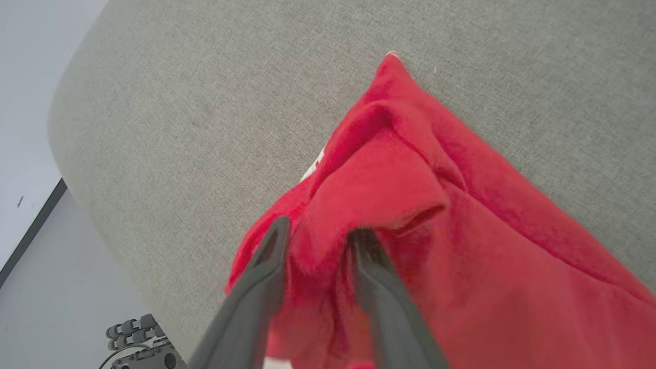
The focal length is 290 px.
Judging by eye, the spot at <554, 119> is 153 mm from the camera.
The spot at <593, 17> lies at a distance from the spot at <218, 224> of about 267 mm.
The Euclidean distance from the spot at <621, 202> to the spot at <351, 10> measures 202 mm.
In the real scene, the spot at <554, 119> and the spot at <236, 195> are separated by 204 mm, point to point.
In this image, the spot at <593, 17> is behind the spot at <621, 202> by roughly 25 mm.
